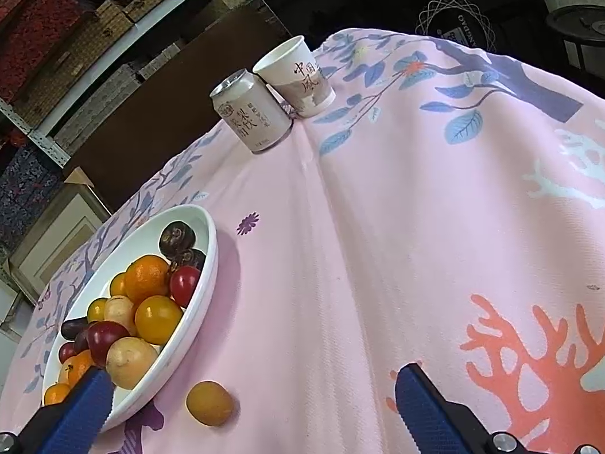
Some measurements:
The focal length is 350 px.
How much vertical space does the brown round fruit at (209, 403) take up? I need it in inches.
0.9

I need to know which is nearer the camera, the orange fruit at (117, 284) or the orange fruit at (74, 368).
orange fruit at (74, 368)

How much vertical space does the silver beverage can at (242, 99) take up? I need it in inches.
3.3

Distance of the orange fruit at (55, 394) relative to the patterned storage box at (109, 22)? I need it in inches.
44.0

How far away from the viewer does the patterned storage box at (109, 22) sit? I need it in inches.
33.8

